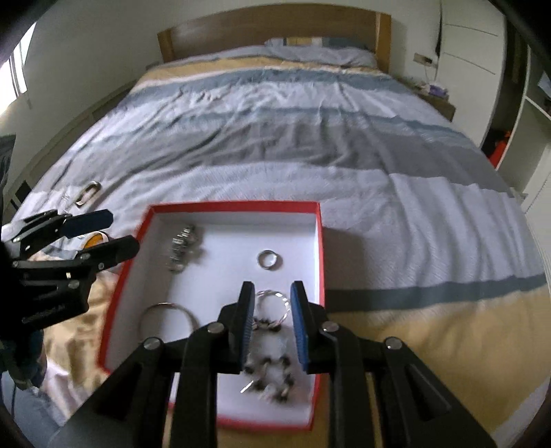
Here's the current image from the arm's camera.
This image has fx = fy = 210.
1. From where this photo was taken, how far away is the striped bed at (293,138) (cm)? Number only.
35.1
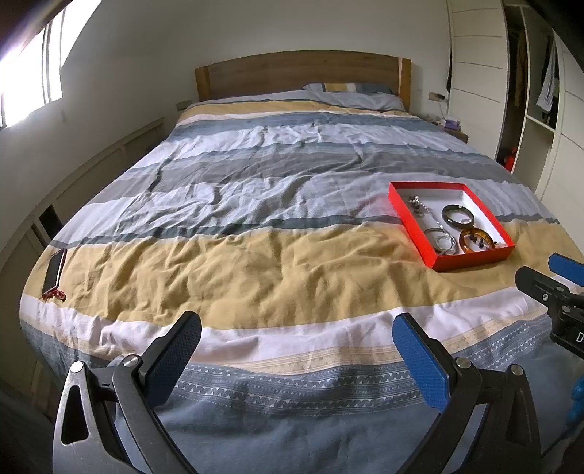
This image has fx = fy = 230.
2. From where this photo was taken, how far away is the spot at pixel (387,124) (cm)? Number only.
96.9
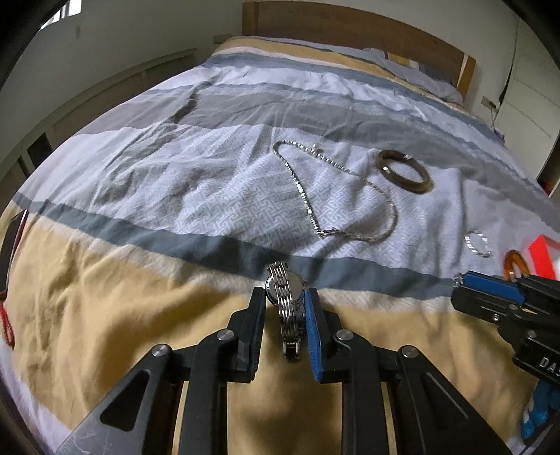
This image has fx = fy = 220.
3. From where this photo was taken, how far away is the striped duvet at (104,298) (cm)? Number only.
10.9
